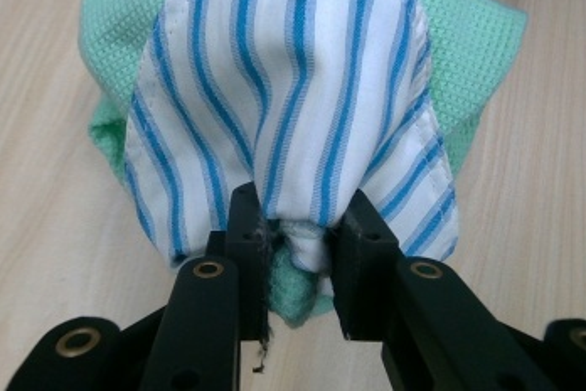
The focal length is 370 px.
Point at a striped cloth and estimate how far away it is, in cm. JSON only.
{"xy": [282, 101], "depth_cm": 8.3}
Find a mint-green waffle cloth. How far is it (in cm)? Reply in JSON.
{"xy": [477, 27], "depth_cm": 10.0}
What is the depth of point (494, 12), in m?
0.102
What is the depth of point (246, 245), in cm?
7.6
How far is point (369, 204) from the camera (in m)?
0.089
